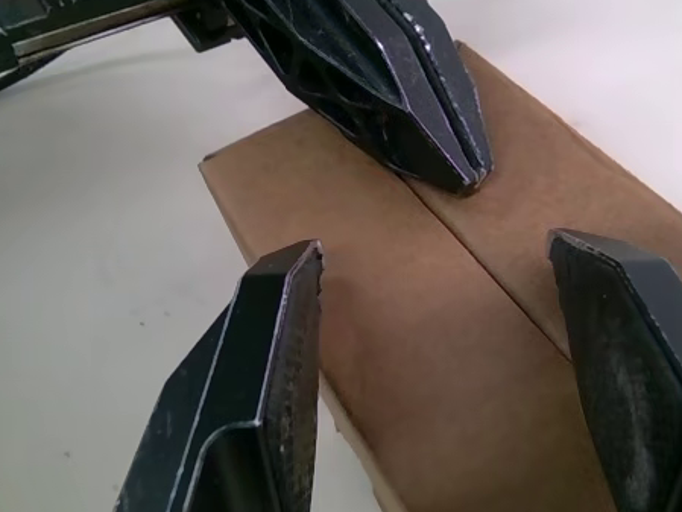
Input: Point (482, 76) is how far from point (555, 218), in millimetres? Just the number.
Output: 40
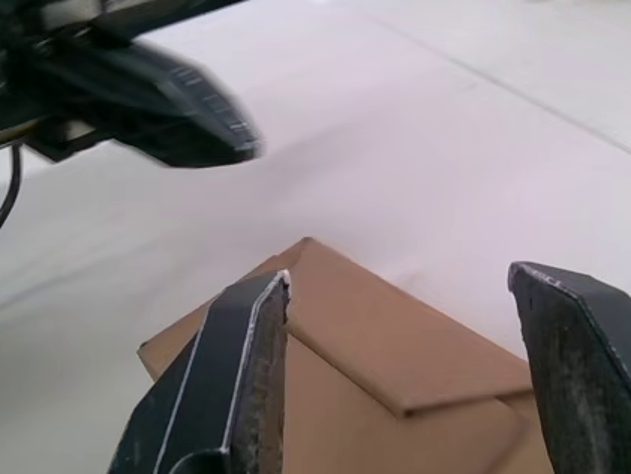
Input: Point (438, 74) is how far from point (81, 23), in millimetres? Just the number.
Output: 296
